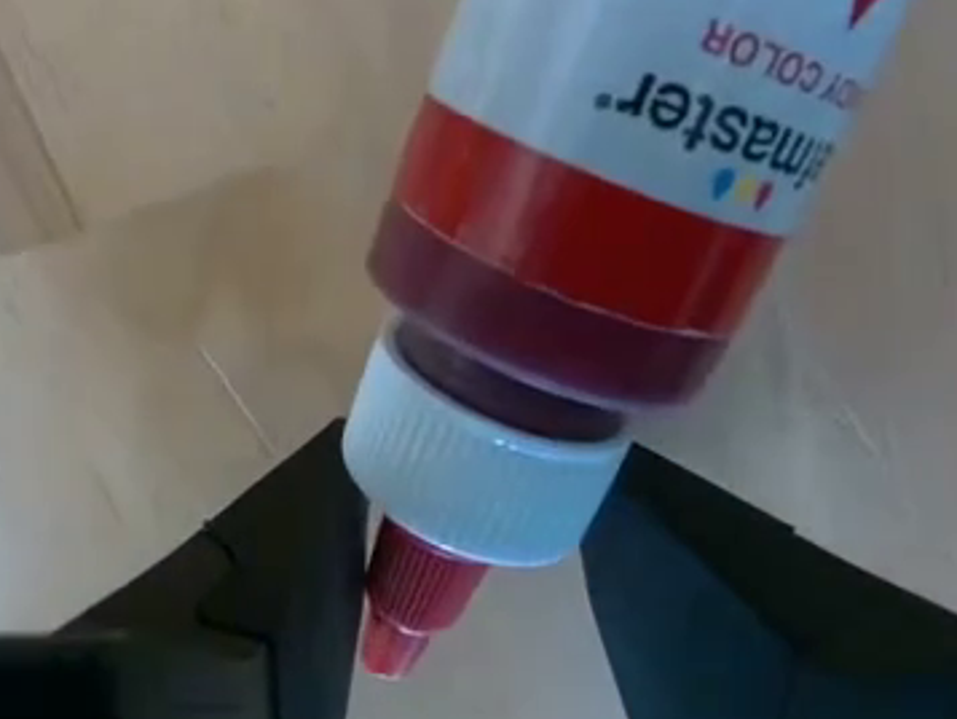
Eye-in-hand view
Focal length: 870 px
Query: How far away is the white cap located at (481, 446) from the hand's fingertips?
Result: 3.4 cm
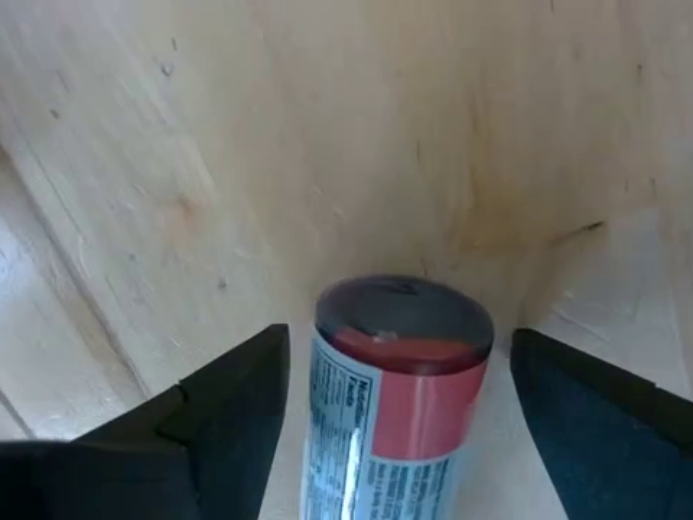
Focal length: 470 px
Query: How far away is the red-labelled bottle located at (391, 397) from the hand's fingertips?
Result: 2.9 cm
